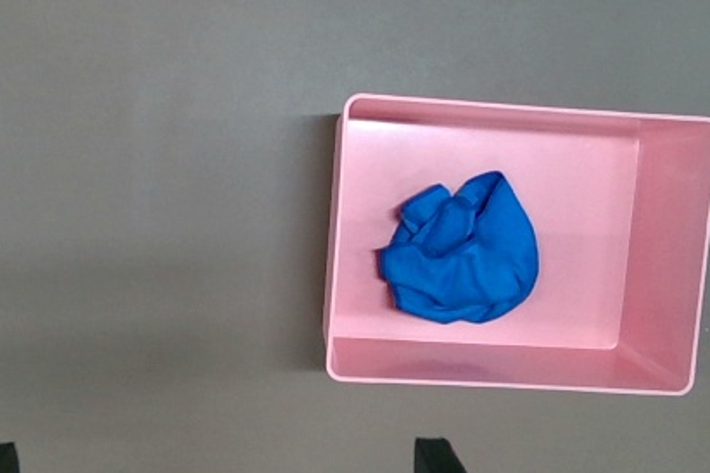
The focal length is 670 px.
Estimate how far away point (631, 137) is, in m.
0.652
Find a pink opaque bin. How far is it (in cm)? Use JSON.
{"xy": [612, 185], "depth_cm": 65.9}
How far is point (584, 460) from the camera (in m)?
0.688
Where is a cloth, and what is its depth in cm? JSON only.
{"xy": [458, 259], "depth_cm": 62.8}
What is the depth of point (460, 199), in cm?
64.0
